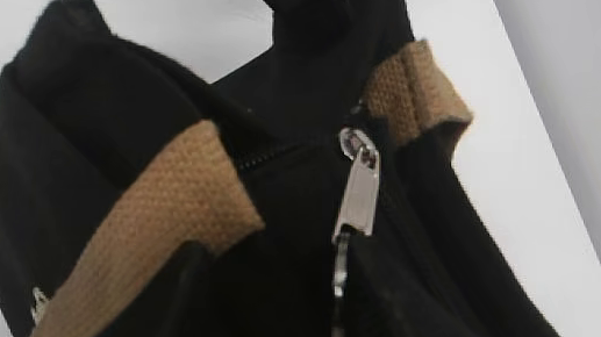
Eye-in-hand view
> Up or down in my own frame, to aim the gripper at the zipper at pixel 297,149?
up
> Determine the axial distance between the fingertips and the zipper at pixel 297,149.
0.010 m
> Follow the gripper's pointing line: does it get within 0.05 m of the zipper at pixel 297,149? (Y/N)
Y
